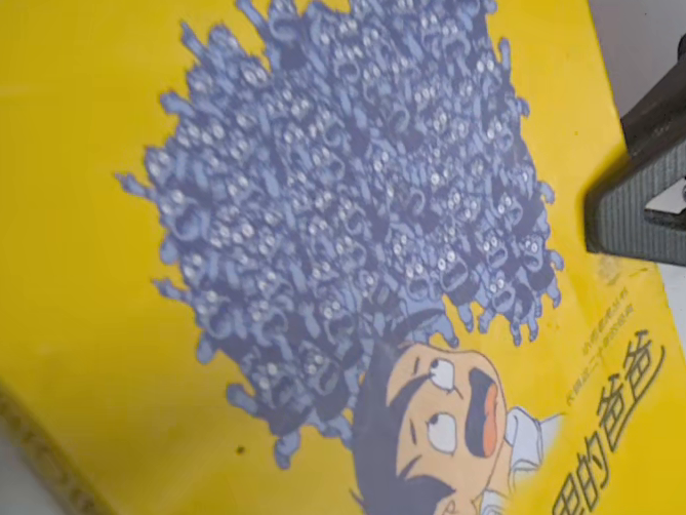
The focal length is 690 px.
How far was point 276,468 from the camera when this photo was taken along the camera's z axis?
0.391ft

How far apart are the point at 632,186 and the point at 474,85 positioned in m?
0.052

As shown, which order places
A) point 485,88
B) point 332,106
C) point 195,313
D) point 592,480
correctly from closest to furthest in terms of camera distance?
1. point 195,313
2. point 332,106
3. point 485,88
4. point 592,480

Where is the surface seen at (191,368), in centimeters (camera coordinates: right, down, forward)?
(-2.3, 1.6, 11.2)

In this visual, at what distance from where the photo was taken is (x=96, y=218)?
10.5 cm

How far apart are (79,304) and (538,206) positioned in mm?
112

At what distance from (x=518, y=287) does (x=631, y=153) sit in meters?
0.051

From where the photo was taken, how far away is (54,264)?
101 millimetres

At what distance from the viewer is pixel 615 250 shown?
0.586 ft

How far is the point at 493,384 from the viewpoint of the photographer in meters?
0.163

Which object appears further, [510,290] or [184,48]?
[510,290]

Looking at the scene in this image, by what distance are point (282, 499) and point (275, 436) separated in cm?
1.2

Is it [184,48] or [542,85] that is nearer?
[184,48]

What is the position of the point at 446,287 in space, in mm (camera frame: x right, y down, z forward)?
(25, 6, 155)

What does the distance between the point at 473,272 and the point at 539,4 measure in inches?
2.64

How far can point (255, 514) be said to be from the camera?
0.117m

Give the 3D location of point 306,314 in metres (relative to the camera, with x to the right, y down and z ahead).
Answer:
(-0.006, 0.010, 0.133)

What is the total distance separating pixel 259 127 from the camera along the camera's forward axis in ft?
0.422

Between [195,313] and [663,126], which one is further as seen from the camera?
[663,126]

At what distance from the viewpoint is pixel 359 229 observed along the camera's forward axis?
14.0cm

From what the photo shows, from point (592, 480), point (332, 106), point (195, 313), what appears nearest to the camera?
point (195, 313)

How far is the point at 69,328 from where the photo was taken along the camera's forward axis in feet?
0.332

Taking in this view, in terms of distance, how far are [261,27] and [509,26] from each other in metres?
0.066
